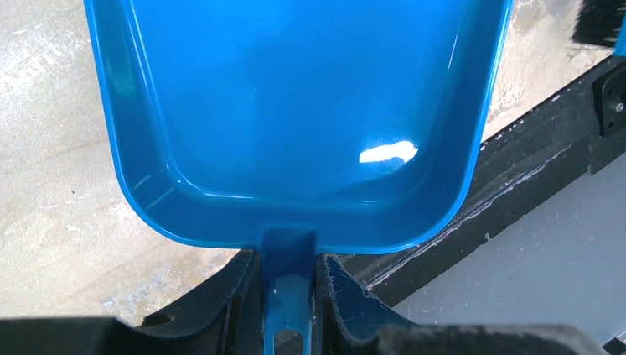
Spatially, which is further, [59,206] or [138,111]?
[59,206]

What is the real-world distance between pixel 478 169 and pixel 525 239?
131mm

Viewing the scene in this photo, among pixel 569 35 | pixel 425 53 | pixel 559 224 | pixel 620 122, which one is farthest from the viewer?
pixel 559 224

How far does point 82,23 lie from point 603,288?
69.5 centimetres

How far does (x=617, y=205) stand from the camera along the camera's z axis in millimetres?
454

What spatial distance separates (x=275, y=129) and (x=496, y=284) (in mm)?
408

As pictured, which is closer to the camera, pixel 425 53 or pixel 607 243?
pixel 425 53

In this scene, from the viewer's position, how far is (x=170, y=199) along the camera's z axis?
0.432 ft

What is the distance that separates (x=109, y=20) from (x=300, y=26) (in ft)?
0.19

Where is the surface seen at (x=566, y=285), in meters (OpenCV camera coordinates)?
(0.345, 0.147, 0.486)

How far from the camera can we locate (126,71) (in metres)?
0.12

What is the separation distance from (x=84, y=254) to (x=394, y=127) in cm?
24.1

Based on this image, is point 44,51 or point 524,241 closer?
point 44,51

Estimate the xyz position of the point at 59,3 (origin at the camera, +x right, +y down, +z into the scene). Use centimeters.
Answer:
(-13.9, -9.5, 19.7)

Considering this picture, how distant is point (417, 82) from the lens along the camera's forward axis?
0.12 meters

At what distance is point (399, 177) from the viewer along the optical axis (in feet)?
0.44

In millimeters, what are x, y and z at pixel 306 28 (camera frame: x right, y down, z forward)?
(-2, -48, 117)

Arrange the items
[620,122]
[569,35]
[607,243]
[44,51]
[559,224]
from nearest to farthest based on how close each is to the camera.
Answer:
[44,51], [569,35], [620,122], [559,224], [607,243]

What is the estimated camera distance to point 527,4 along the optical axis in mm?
304

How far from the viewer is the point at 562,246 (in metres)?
0.45

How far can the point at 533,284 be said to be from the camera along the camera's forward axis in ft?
1.50

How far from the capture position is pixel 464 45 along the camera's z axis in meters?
0.12

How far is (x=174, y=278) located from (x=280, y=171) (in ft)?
0.65
